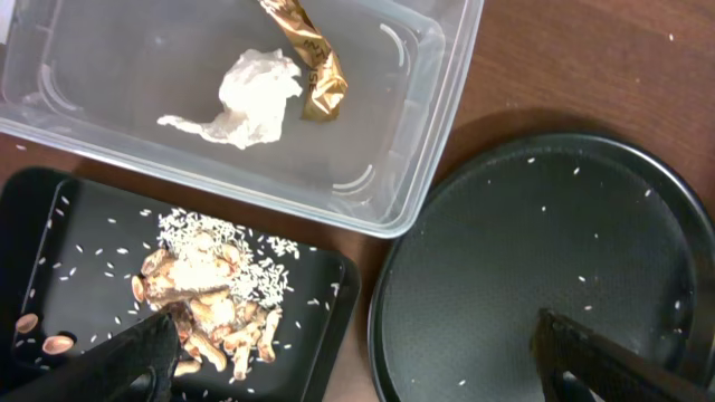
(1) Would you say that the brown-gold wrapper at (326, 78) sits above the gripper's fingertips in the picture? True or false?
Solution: True
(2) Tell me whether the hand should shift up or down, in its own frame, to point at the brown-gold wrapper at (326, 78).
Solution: Up
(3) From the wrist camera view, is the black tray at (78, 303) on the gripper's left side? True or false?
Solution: True
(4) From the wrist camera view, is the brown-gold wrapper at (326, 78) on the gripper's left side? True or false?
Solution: True
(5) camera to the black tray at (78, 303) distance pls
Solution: 30.7 cm
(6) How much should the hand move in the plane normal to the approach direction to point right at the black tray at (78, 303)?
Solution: 23.9 cm to the left; 14.1 cm down
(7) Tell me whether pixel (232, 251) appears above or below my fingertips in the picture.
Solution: Above
